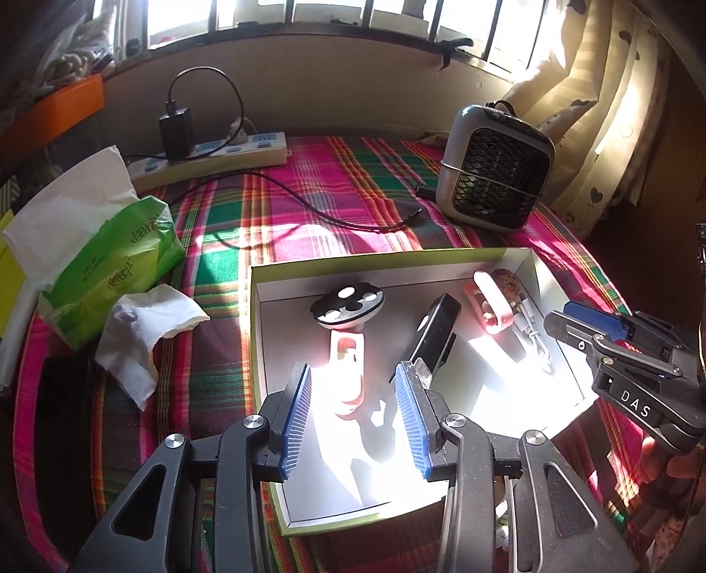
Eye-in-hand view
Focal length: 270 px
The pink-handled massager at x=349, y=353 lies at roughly 6 inches from the camera.
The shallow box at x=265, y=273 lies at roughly 6 inches from the camera.
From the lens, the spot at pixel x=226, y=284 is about 7 inches away.
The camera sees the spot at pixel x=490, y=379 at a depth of 7 inches.
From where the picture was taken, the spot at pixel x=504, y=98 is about 14 inches away.
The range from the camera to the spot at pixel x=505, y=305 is 7 inches.
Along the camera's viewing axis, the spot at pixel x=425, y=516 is 4 inches out.
